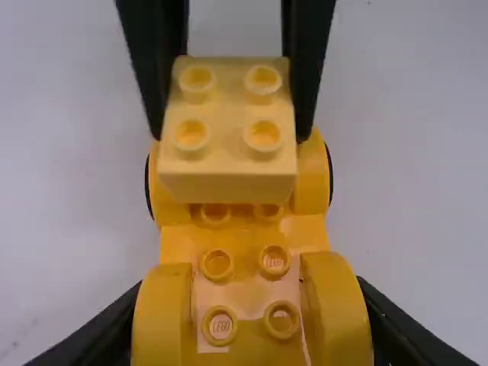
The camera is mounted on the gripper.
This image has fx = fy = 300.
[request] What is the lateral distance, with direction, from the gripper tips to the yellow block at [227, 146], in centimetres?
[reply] 0.6cm to the left or so.
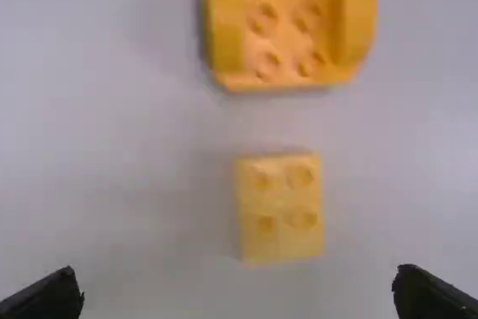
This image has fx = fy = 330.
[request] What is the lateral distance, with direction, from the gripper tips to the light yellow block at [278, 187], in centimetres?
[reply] 1.6cm to the right or so.
